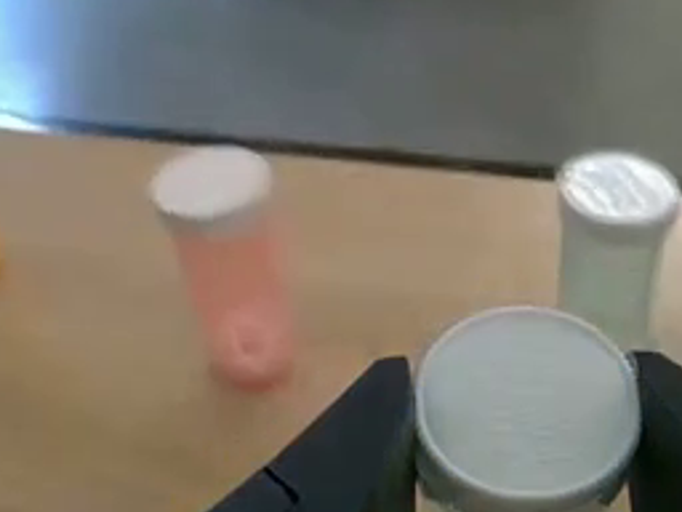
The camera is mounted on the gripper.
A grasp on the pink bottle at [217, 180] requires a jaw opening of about 2 centimeters.
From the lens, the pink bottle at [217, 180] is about 19 centimeters away.
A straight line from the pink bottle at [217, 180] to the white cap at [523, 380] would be 11 centimeters long.
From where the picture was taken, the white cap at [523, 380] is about 10 centimeters away.
